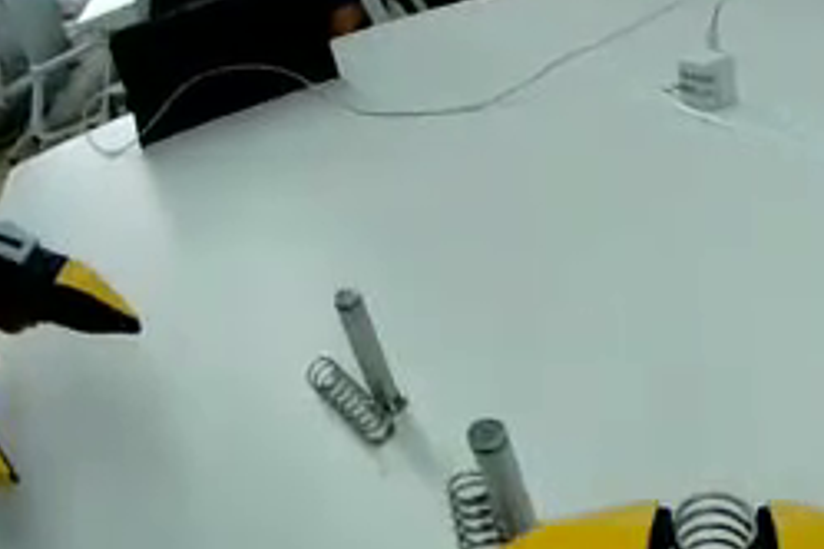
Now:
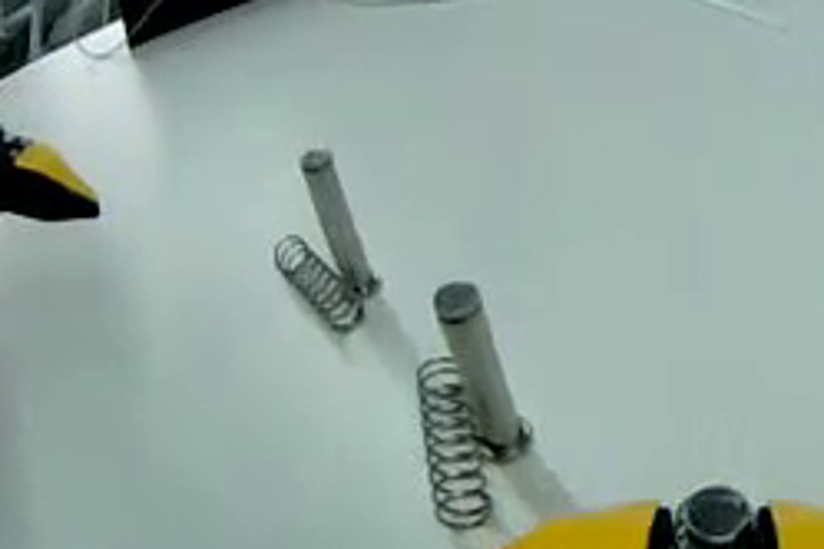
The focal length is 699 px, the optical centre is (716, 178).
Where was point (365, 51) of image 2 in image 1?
[374, 165]
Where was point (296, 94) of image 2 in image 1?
[311, 203]
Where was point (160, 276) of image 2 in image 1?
[196, 386]
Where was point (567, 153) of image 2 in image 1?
[571, 274]
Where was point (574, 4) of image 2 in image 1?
[570, 118]
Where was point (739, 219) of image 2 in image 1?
[729, 336]
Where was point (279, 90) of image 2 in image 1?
[294, 204]
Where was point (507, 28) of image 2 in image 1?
[508, 143]
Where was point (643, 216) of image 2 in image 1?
[643, 335]
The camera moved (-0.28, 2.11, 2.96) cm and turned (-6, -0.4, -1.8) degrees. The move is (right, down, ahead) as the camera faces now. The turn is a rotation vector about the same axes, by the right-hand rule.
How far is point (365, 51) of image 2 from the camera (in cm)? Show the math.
Match in image 1: (374, 165)
Lens distortion: too large to triangulate
Depth ≈ 41.8 cm
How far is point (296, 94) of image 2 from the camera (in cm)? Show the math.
Match in image 1: (311, 203)
Lens distortion: too large to triangulate
Depth ≈ 36.8 cm
